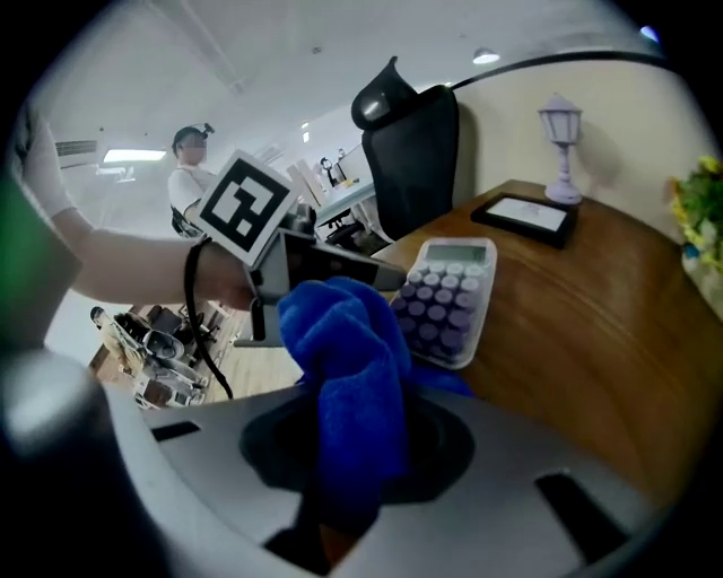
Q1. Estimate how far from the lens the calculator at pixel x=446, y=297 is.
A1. 5.9 inches

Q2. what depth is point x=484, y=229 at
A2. 9.1 inches

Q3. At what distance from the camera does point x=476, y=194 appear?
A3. 17.8 inches

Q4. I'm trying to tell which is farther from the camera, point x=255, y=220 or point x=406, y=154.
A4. point x=406, y=154

